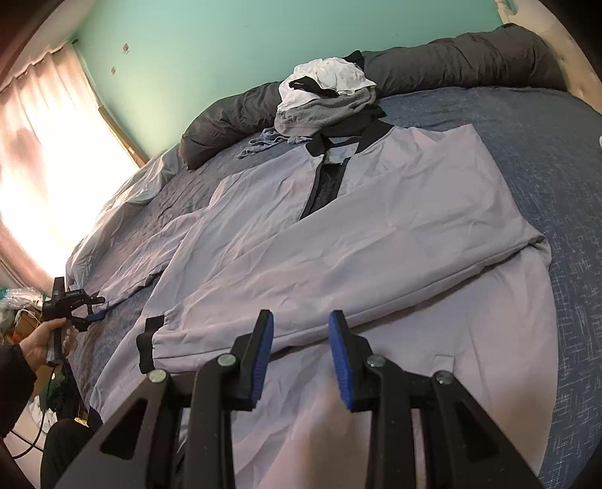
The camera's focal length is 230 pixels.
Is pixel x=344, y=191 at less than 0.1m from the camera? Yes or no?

No

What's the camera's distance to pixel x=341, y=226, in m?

It's about 0.236m away.

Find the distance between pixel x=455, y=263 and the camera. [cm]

Approximately 14.4cm.

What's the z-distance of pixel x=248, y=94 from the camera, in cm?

80.5cm or so.

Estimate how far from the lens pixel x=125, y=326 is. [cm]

Pixel x=125, y=326 sits about 32.7cm away.

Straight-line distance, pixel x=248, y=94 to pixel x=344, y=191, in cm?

Looks like 86.3cm.

